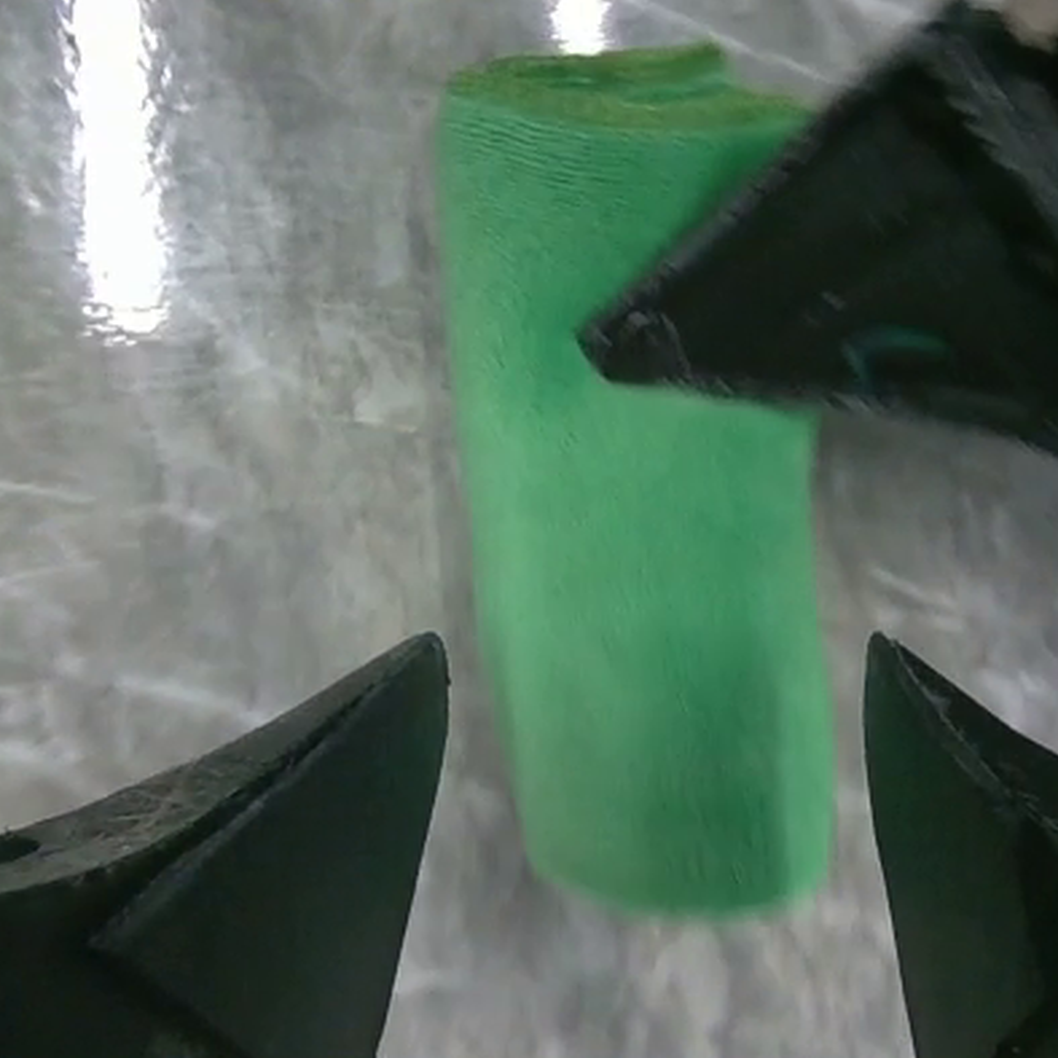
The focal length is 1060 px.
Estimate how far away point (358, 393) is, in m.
0.221
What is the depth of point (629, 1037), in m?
0.254
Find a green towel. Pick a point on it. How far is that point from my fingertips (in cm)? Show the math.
Where the fingertips would meet: pixel (649, 665), depth ≈ 14.9 cm
Green towel: pixel (645, 551), depth ≈ 20.5 cm
Forward = object depth - fingertip depth = 20.5 - 14.9 = 5.6 cm
Right of the fingertips ≈ -0.3 cm
Down from the fingertips ≈ -1.5 cm
Total distance = √(forward² + right² + down²) = √(5.6² + (-0.3)² + (-1.5)²) = 5.8 cm
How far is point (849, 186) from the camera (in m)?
0.172
